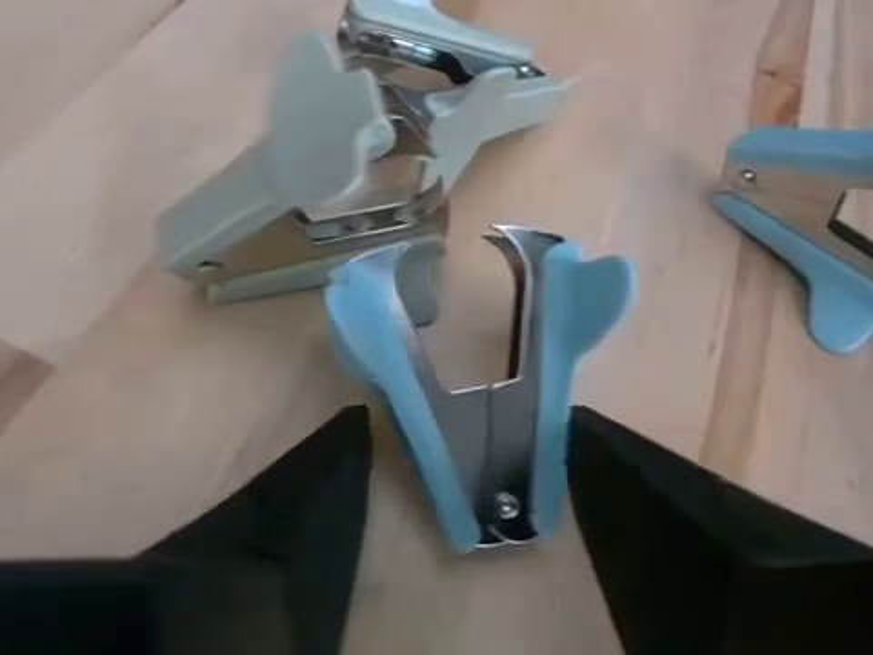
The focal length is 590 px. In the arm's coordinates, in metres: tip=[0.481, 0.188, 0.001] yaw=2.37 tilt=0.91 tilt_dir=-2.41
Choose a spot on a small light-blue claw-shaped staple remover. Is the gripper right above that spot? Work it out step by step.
Small light-blue claw-shaped staple remover: pixel (484, 393)
Where the gripper would land: (475, 426)
Error right in the picture ≈ -0.001 m
Error up in the picture ≈ 0.000 m
Picture right, in the arm's axes = (cos(yaw), sin(yaw)) = (cos(2.37), sin(2.37)) = (-0.717, 0.697)
Picture up, in the arm's axes = (-sin(yaw), cos(yaw)) = (-0.697, -0.717)
Move = error right · picture right + error up · picture up = -0.001 · (-0.717, 0.697) + 0.000 · (-0.697, -0.717) = (0.001, -0.001) m
New position = tip + move = (0.481, 0.188) + (0.001, -0.001) = (0.482, 0.187) m
Distance to move = √(0.001² + (-0.001)²) = 0.001 m
Lined up (within 0.02 m)? 0.001 < 0.02, so yes
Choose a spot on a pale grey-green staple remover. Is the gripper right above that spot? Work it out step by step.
Pale grey-green staple remover: pixel (344, 173)
Where the gripper would land: (475, 426)
Error right in the picture ≈ -0.025 m
Error up in the picture ≈ 0.022 m
Picture right, in the arm's axes = (cos(yaw), sin(yaw)) = (cos(2.37), sin(2.37)) = (-0.717, 0.697)
Picture up, in the arm's axes = (-sin(yaw), cos(yaw)) = (-0.697, -0.717)
Move = error right · picture right + error up · picture up = -0.025 · (-0.717, 0.697) + 0.022 · (-0.697, -0.717) = (0.003, -0.033) m
New position = tip + move = (0.481, 0.188) + (0.003, -0.033) = (0.484, 0.155) m
Distance to move = √(0.003² + (-0.033)²) = 0.033 m
Lined up (within 0.02 m)? 0.033 ≥ 0.02, so no
